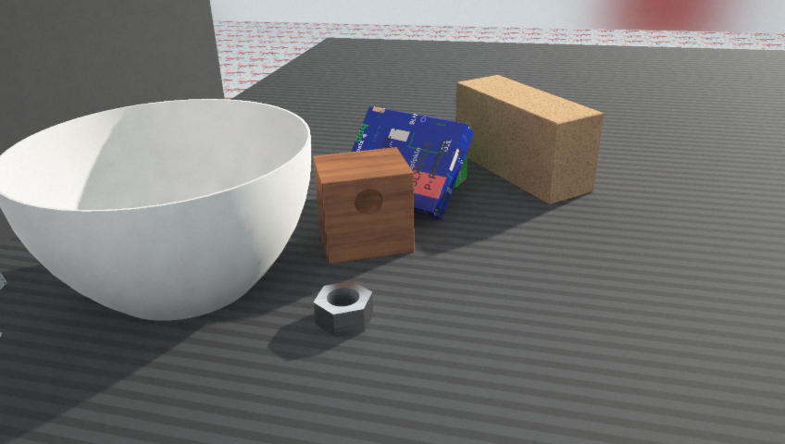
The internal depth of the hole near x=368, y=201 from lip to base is 1.1 cm.
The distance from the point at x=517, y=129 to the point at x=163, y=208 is 32.7 cm.
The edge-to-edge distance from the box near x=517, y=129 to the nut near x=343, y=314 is 20.8 cm.
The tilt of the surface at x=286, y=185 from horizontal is 86°.
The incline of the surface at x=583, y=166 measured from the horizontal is 90°.
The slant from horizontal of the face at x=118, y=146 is 79°.
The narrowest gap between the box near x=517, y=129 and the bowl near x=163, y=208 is 19.8 cm.
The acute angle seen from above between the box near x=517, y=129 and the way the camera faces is 28°.
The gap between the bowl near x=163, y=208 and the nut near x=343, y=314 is 3.6 cm.
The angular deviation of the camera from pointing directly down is 62°.
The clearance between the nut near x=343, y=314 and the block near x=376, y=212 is 5.3 cm.
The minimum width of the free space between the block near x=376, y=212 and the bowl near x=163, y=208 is 0.9 cm.
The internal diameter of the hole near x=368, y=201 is 2.0 cm.
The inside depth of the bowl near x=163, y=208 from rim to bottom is 9.3 cm.
